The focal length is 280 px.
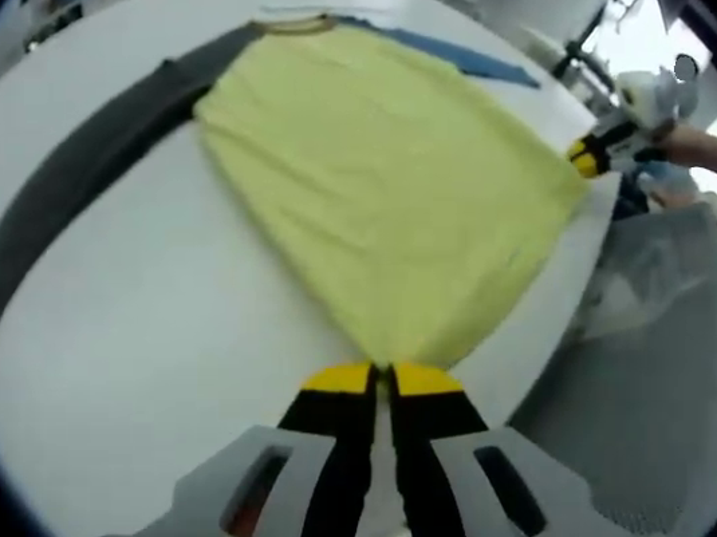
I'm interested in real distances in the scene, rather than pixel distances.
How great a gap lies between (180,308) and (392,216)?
0.440ft

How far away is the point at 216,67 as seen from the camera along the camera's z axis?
203 millimetres

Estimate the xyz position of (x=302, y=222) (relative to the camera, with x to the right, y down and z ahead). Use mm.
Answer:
(-32, -25, 156)

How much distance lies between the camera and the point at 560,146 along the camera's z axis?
31.1cm

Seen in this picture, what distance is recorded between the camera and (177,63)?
0.198 m

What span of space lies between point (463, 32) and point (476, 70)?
270 millimetres

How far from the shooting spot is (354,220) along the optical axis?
16.5 cm

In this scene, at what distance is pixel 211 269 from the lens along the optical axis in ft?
0.456

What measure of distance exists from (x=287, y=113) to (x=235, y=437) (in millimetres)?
217

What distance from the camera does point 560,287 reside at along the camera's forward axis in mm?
195

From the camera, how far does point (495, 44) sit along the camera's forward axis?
493mm

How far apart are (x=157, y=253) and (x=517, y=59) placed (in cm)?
81.4

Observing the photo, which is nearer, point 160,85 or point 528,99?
point 160,85

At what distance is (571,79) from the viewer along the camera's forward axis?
1.357 m

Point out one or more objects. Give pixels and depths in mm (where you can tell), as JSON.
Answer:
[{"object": "white table", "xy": [141, 331], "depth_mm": 115}, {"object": "yellow garment", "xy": [383, 184], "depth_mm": 183}, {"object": "dark grey sleeve", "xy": [74, 184]}]

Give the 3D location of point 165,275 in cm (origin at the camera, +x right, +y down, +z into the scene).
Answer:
(-10.6, 0.6, 13.0)

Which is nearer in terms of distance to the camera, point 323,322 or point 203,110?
point 323,322

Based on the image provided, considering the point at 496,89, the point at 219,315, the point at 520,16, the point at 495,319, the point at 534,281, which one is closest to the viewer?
the point at 219,315
